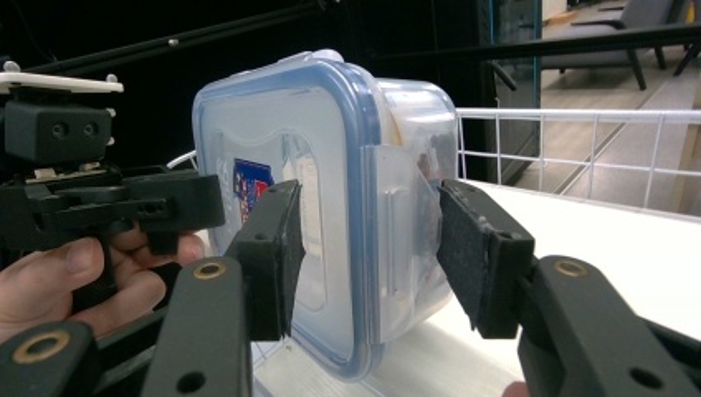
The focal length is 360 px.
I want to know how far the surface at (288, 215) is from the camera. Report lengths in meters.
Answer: ~0.086 m.
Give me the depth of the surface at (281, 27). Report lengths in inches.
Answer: ~49.3 in.
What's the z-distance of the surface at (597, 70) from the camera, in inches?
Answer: ~126.6 in.
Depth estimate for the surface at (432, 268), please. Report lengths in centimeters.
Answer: ~11.3 cm.
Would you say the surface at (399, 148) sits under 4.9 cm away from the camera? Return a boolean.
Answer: False
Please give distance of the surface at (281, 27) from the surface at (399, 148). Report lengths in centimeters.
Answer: ~132.7 cm.
